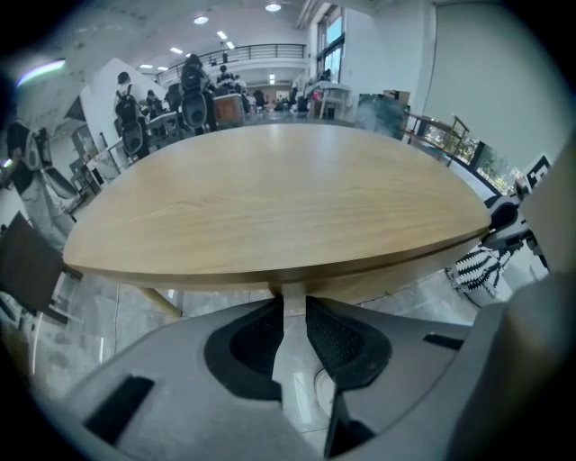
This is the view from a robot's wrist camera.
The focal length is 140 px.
1. How far into the scene is pixel <221, 297>, counting from the camera? Tell me briefly.
Maybe 17.7 in.
2. The coffee table located at <270, 197> is how far from the camera? Tell me briefly. It may not be in the frame, in which case answer 'can't see it'.
Close to 3.8 in.
